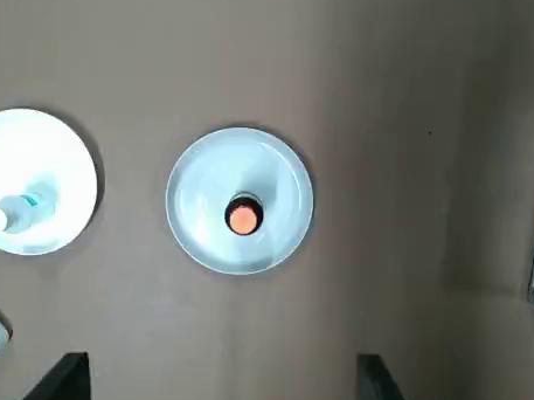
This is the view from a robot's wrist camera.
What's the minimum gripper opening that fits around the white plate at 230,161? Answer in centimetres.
18.4 centimetres

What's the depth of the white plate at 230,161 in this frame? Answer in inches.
22.6 inches

